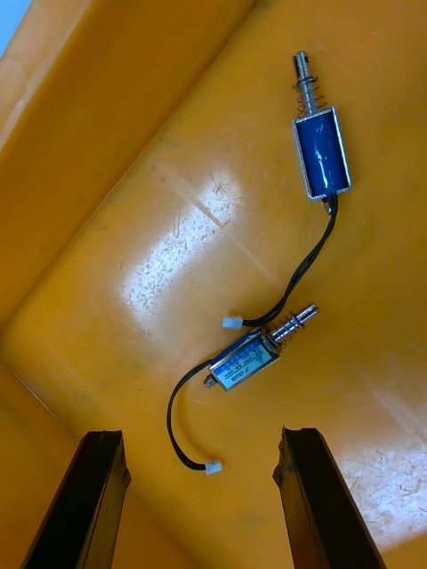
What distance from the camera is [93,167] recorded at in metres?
0.141

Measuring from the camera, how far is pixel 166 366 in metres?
0.178

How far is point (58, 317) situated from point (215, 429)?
10.3cm

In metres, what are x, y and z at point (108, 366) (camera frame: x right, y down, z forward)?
(-0.052, 0.049, 0.187)

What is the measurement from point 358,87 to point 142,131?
86 mm

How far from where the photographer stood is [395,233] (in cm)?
13.7

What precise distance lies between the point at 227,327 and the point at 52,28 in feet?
0.400

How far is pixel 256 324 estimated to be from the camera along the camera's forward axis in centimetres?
15.7

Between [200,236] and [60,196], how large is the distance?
0.061 meters

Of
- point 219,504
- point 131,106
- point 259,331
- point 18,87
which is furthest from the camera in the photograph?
point 219,504

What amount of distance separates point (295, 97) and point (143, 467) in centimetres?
20.1

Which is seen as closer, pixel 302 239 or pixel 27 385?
pixel 302 239

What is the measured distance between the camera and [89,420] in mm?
199

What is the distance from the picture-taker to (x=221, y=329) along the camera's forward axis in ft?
0.542

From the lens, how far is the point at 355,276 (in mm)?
144

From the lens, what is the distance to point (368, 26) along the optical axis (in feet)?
0.410

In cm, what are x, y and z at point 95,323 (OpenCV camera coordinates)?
(-5.7, 2.5, 18.4)

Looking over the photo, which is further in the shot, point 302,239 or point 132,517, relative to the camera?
point 132,517

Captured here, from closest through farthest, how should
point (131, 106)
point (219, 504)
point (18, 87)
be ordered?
1. point (18, 87)
2. point (131, 106)
3. point (219, 504)

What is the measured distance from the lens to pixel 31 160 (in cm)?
11.3

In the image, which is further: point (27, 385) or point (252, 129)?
point (27, 385)

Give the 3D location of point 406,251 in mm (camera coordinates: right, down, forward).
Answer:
(80, -10, 137)

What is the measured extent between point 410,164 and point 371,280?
47 millimetres
